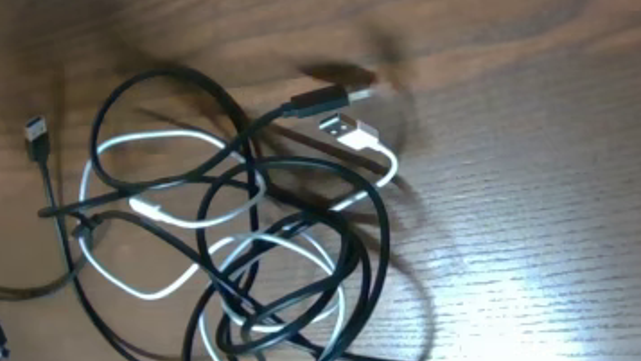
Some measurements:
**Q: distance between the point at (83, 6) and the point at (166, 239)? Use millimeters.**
It comes to 151 mm.

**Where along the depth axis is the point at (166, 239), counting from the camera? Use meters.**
That's 0.378 m.

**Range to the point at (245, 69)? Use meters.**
Around 0.330 m.

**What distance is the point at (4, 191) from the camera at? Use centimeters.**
43.1 cm from the camera.

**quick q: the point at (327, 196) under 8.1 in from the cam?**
no

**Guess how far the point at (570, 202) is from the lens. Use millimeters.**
277 mm.

